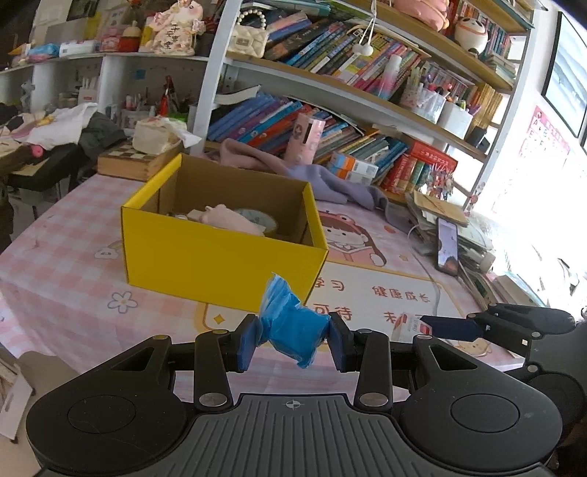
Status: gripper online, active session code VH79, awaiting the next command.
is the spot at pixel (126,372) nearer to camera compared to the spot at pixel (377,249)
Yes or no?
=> Yes
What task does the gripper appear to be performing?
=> Holding a crumpled blue item
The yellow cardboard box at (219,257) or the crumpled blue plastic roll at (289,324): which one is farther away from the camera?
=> yellow cardboard box
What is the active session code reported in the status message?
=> The active session code is VH79.
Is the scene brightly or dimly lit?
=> Brightly
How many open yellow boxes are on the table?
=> One
